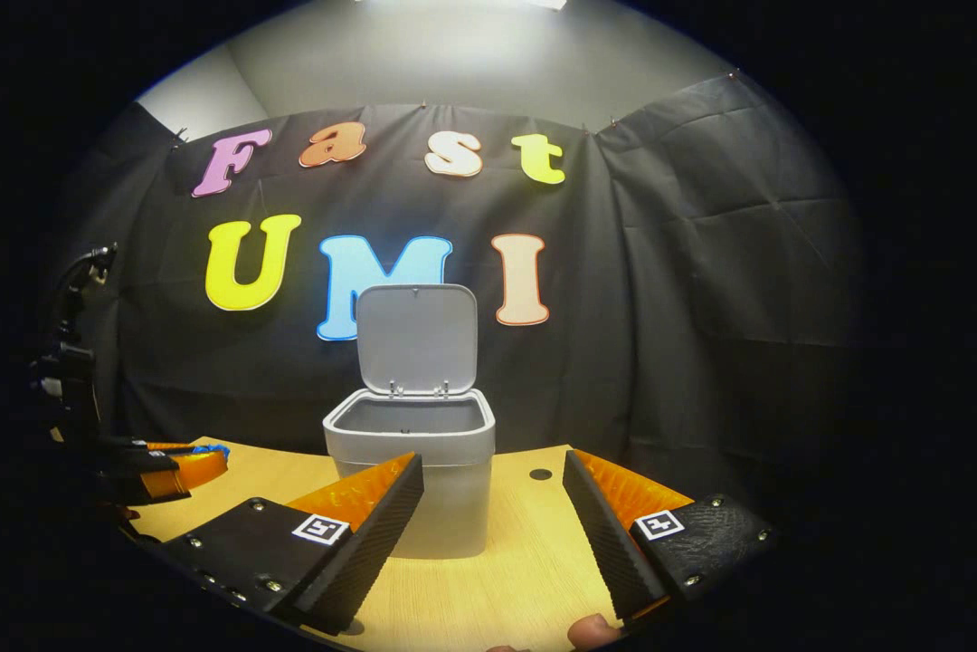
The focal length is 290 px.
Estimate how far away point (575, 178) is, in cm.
88.5
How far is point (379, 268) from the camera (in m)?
0.684
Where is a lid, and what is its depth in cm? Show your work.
Pixel: (414, 318)
Opposite edges: (357, 340), (476, 340)
Apparent size = 476 - 357 = 119 px
Physical size ~ 19.8 cm
Distance = focal length * physical size / apparent size = 290 * 19.8 / 119 = 48.3 cm
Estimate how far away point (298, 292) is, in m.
0.612
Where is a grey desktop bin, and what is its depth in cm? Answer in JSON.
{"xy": [418, 410], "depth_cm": 46.4}
